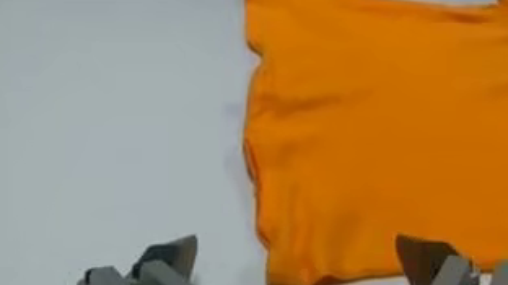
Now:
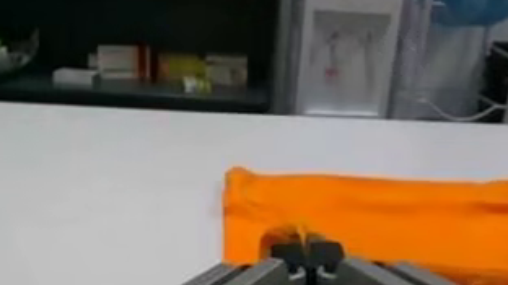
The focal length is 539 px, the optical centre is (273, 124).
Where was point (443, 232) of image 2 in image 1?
[443, 58]
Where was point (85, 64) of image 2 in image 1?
out of view
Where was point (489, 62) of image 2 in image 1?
out of view
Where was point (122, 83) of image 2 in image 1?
out of view
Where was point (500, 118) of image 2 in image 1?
out of view
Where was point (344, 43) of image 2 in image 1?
out of view
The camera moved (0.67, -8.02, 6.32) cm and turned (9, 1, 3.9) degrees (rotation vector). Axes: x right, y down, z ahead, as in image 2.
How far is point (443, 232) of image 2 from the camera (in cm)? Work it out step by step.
Match in image 1: (443, 58)
Lens distortion: small
With the camera's turn undone = (443, 58) rotated by (-9, -1, -3.9) degrees = (429, 132)
Disparity in y = 132 - 232 = -100 px
Pixels from centre = 132 - 124 = 8 px
Depth = (focal length · move down - pixels from centre · move ahead) / disparity = (539 · (-8.02) - 8 · 6.32) / (-100) = (-4322.78 - 50.56) / (-100) = -4373.34 / (-100) = 43.7 cm
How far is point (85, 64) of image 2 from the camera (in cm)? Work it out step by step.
Match in image 1: out of view, so can't triangulate
Depth ≈ 191.4 cm
